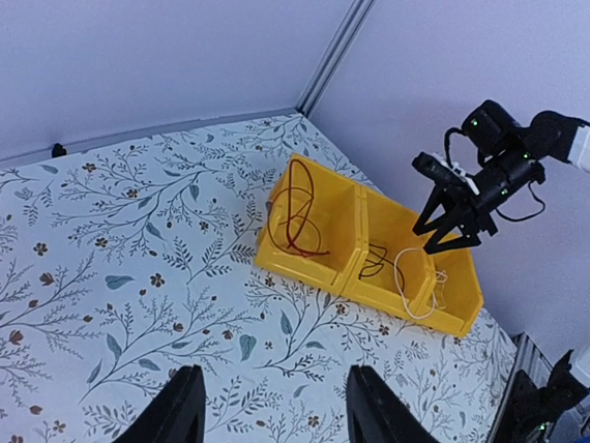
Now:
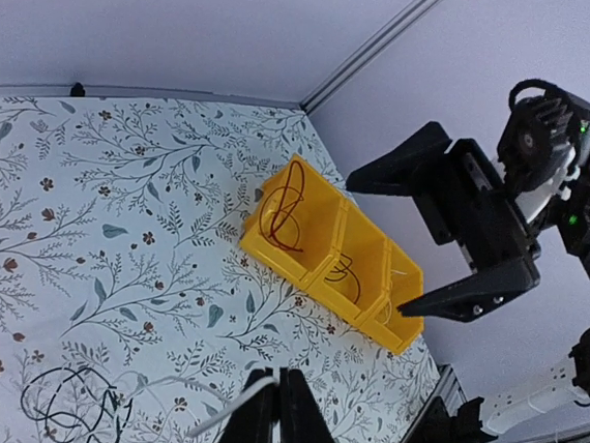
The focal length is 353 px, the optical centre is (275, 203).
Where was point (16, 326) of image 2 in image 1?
[31, 399]
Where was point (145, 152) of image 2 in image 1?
[138, 194]
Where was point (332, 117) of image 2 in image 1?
[332, 111]
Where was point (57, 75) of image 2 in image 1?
[33, 140]
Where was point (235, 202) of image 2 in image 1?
[246, 221]
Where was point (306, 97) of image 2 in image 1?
[300, 99]
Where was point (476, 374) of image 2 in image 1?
[555, 334]
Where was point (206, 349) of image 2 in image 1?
[245, 384]
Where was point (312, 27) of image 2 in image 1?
[278, 23]
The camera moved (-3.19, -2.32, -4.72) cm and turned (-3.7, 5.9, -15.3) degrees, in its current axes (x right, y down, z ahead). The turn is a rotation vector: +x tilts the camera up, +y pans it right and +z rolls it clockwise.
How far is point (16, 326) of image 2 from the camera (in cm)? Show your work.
In image 1: (31, 399)
Lens distortion: too large to triangulate
Depth ≈ 26.4 cm
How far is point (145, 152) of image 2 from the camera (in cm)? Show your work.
In image 1: (138, 194)
Lens distortion: too large to triangulate
Depth ≈ 47.1 cm
